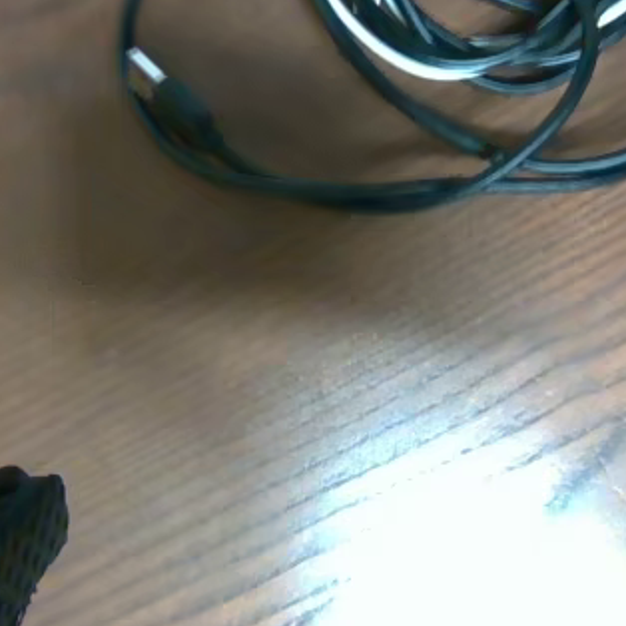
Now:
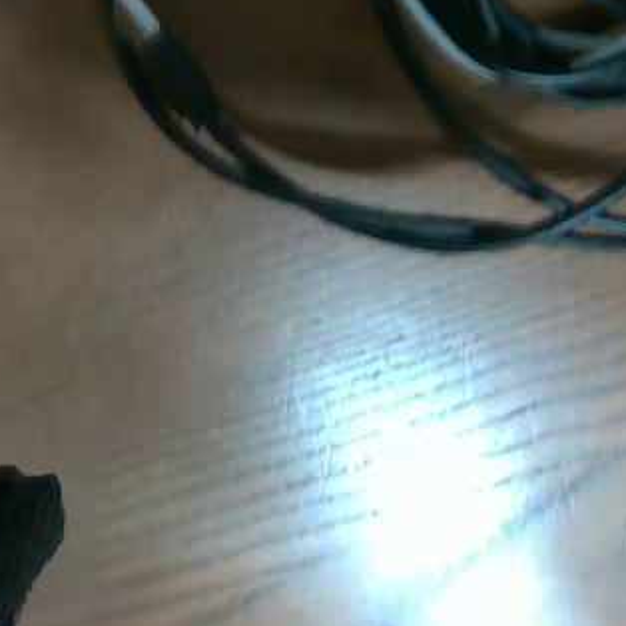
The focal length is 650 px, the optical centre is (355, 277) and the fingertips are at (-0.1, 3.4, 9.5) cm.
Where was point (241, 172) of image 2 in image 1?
[231, 174]
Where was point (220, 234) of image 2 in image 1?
[229, 243]
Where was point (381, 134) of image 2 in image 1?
[364, 143]
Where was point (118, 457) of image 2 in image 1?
[158, 477]
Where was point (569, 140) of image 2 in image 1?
[518, 124]
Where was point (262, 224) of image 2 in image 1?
[263, 228]
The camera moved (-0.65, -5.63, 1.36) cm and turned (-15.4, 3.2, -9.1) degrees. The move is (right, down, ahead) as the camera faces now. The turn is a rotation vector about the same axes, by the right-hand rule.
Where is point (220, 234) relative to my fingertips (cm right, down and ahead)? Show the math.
Match in image 1: (229, 243)
Lens distortion: small
Corrected for the turn = (229, 243) rotated by (15.4, -3.2, 9.1) degrees = (205, 35)
Parallax in y = 35 − 234 = -199 px
Pixels from centre = 35 − 277 = -242 px
Depth = (focal length × move down − pixels from centre × move ahead) / parallax = (650 × (-5.63) − (-242) × 1.36) / (-199) = (-3659.5 − (-329.12)) / (-199) = -3330.38 / (-199) = 16.7 cm
Right of the camera = (x − centre x) × depth / focal length = (220 − 355) × 16.7 / 650 = -3.5 cm
Down from the camera = (y − centre y) × depth / focal length = (234 − 277) × 16.7 / 650 = -1.1 cm
From the fingertips = (right, down, depth) − fingertips = (-3.5, -1.1, 16.7) − (-0.1, 3.4, 9.5) = (-3.4, -4.5, 7.2) cm
Would closing now pinch that exact spot? no
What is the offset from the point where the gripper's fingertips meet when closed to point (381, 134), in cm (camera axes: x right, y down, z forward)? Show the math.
Match in image 1: (364, 143)
Lens distortion: small
Corrected for the turn = (364, 143) rotated by (15.4, -3.2, 9.1) degrees = (365, -54)
Parallax in y = -54 − 134 = -188 px
Pixels from centre = -54 − 277 = -331 px
Depth = (focal length × move down − pixels from centre × move ahead) / parallax = (650 × (-5.63) − (-331) × 1.36) / (-188) = (-3659.5 − (-450.16)) / (-188) = -3209.34 / (-188) = 17.1 cm
Right of the camera = (x − centre x) × depth / focal length = (381 − 355) × 17.1 / 650 = 0.7 cm
Down from the camera = (y − centre y) × depth / focal length = (134 − 277) × 17.1 / 650 = -3.8 cm
From the fingertips = (right, down, depth) − fingertips = (0.7, -3.8, 17.1) − (-0.1, 3.4, 9.5) = (0.8, -7.2, 7.6) cm
Would closing now pinch that exact spot? no
